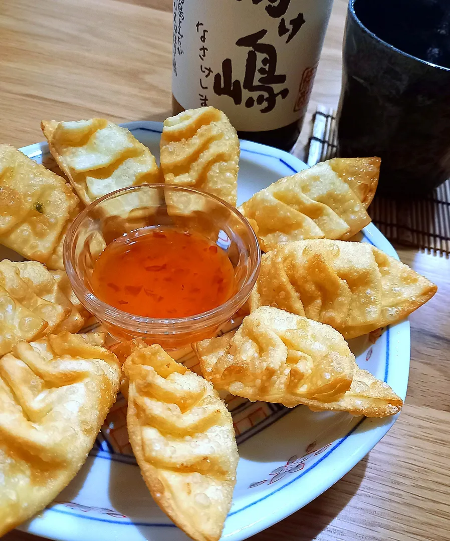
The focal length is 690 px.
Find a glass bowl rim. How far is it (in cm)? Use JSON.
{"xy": [157, 322], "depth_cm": 27.9}
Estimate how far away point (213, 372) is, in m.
0.264
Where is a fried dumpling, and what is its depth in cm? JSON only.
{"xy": [294, 366], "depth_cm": 26.0}
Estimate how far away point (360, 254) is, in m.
0.294
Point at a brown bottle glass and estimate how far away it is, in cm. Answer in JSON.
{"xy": [262, 138], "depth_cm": 36.9}
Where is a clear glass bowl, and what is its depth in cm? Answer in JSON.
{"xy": [161, 215], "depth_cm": 33.3}
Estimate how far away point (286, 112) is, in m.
0.354
